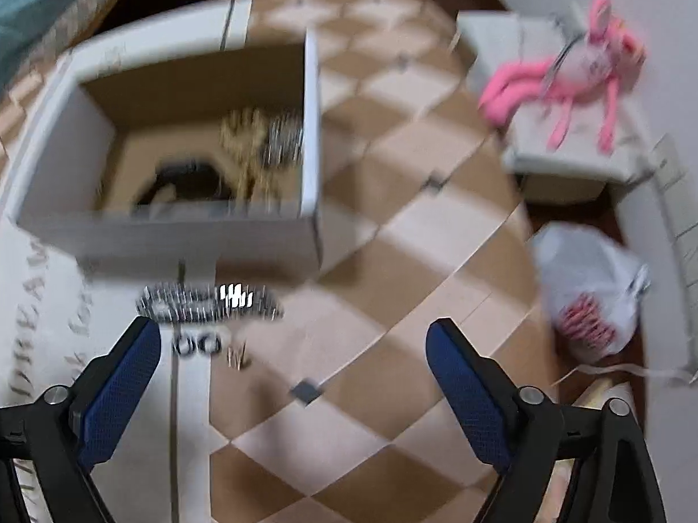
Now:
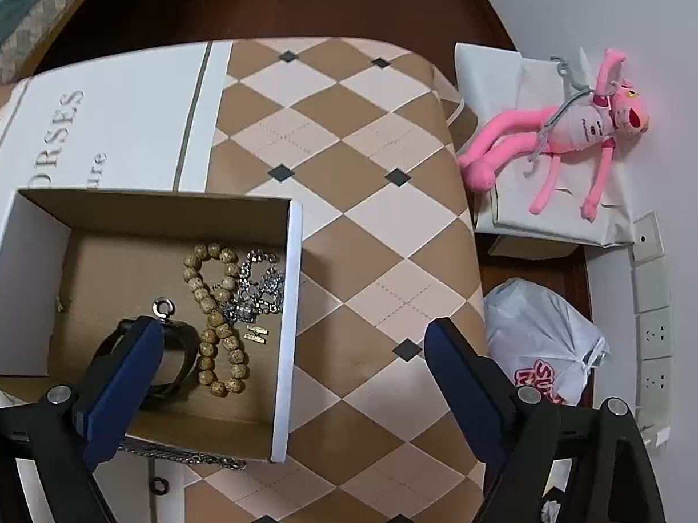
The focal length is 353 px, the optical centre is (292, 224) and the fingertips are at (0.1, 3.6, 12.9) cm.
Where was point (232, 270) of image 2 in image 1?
[261, 130]
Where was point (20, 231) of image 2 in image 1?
[73, 111]
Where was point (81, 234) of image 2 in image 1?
[124, 134]
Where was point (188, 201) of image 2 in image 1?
[215, 60]
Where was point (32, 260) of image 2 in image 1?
[79, 139]
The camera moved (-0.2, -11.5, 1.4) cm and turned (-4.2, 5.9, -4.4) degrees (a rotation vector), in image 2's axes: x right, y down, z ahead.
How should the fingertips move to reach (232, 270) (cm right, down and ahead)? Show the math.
In image 1: (261, 130)
Lens distortion: small
With the camera's turn undone = (261, 130) rotated by (4.2, -5.9, 4.4) degrees = (231, 97)
Shift in y = 97 - 270 = -173 px
Pixels from centre = 97 - 224 = -127 px
Depth = (focal length · move down - pixels from centre · move ahead) / shift = (353 · (-11.5) - (-127) · 1.4) / (-173) = (-4059.5 - (-177.8)) / (-173) = -3881.7 / (-173) = 22.4 cm
Right of the camera = (x - centre x) · depth / focal length = (232 - 292) · 22.4 / 353 = -3.8 cm
Down from the camera = (y - centre y) · depth / focal length = (270 - 224) · 22.4 / 353 = 2.9 cm
From the fingertips = (right, down, depth) - fingertips = (-3.8, 2.9, 22.4) - (0.1, 3.6, 12.9) = (-3.9, -0.7, 9.5) cm
Between the fingers? no
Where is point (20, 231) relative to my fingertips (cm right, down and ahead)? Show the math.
In image 1: (73, 111)
Lens distortion: too large to triangulate
Depth ≈ 17.5 cm
Right of the camera ≈ -17.2 cm
Down from the camera ≈ 0.5 cm
From the fingertips = (right, down, depth) - fingertips = (-17.2, 0.5, 17.5) - (0.1, 3.6, 12.9) = (-17.3, -3.1, 4.6) cm
Between the fingers? no
